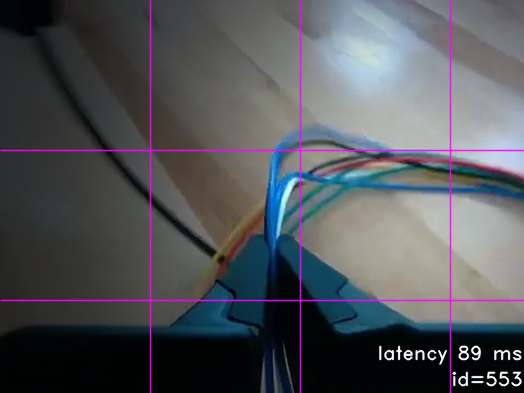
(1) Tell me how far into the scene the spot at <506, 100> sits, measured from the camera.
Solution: approx. 20.2 centimeters
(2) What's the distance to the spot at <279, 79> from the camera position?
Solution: approx. 20.4 centimeters
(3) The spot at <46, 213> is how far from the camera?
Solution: approx. 16.3 centimeters
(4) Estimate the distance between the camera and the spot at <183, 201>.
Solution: approx. 16.8 centimeters
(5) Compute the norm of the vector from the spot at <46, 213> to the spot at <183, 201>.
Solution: approx. 6.6 centimeters
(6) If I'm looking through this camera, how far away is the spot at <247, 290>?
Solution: approx. 7.0 centimeters
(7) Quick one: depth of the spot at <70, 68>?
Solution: approx. 20.5 centimeters
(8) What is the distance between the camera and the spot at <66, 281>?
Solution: approx. 15.0 centimeters
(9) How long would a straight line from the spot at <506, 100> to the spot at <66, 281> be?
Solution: approx. 24.5 centimeters
